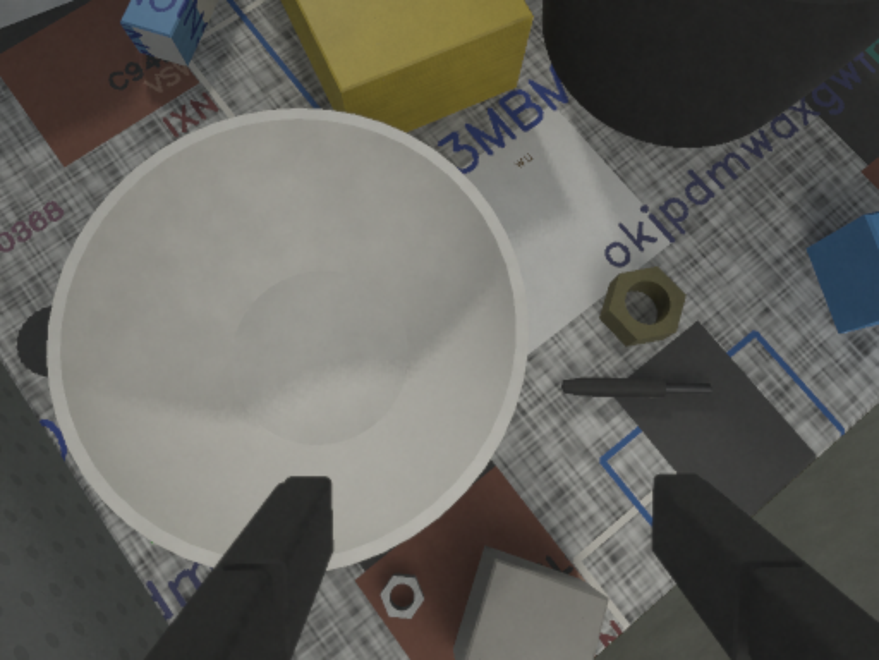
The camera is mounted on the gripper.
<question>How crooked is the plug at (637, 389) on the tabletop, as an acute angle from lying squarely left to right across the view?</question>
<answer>Approximately 1°</answer>
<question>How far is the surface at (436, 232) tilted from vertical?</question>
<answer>Approximately 32°</answer>
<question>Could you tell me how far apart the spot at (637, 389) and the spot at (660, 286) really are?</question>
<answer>Approximately 3.9 centimeters</answer>
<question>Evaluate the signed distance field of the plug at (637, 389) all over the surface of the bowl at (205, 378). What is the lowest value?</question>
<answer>Approximately 3.8 centimeters</answer>
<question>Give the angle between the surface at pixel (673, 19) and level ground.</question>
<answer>Approximately 87°</answer>
